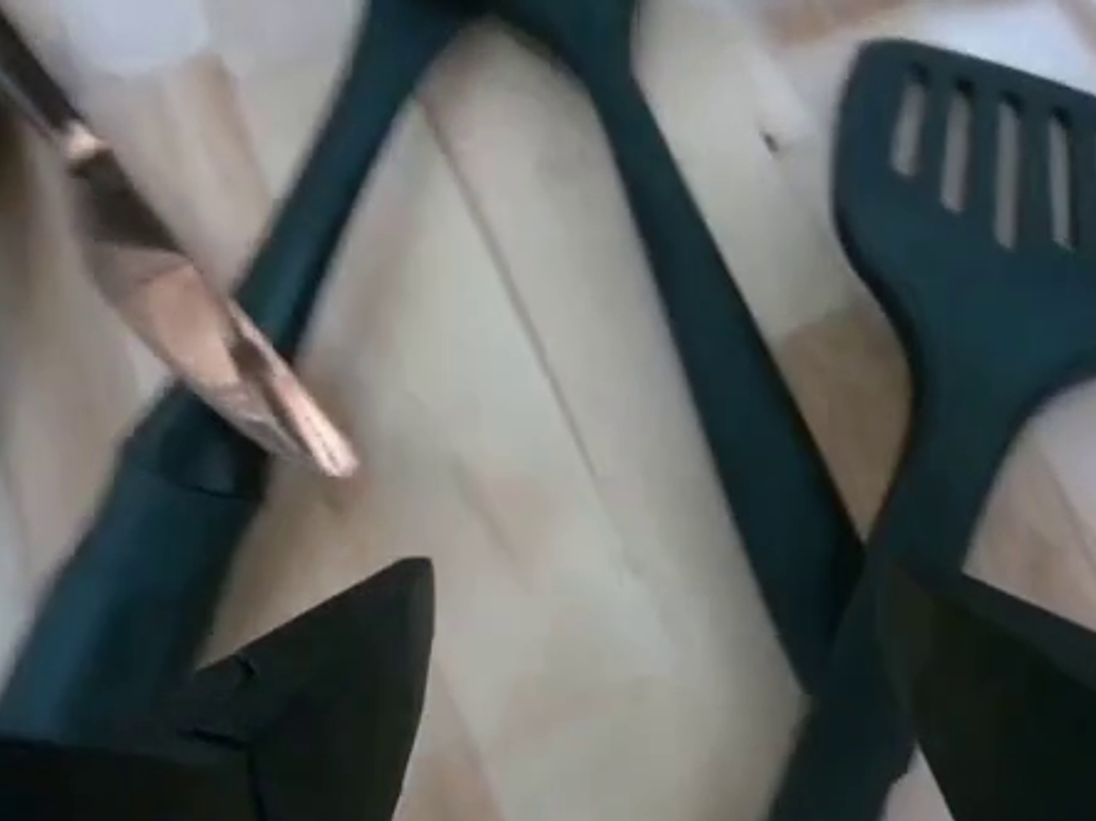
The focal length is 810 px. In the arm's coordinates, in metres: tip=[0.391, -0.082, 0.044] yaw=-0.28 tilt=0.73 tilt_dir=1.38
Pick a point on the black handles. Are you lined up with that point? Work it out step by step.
Black handles: pixel (159, 534)
Where the gripper would land, going straight down: (668, 652)
Gap right in the picture ≈ -0.095 m
Gap up in the picture ≈ 0.019 m
Picture right, in the arm's axes = (cos(yaw), sin(yaw)) = (cos(-0.28), sin(-0.28)) = (0.961, -0.276)
Picture up, in the arm's axes = (-sin(yaw), cos(yaw)) = (0.276, 0.961)
Move = gap right × picture right + gap up × picture up = -0.095 × (0.961, -0.276) + 0.019 × (0.276, 0.961) = (-0.086, 0.044) m
New position = tip + move = (0.391, -0.082) + (-0.086, 0.044) = (0.305, -0.038) m
Length of the move = √((-0.086)² + 0.044²) = 0.097 m
Lined up (within 0.02 m)? 0.097 ≥ 0.02, so no
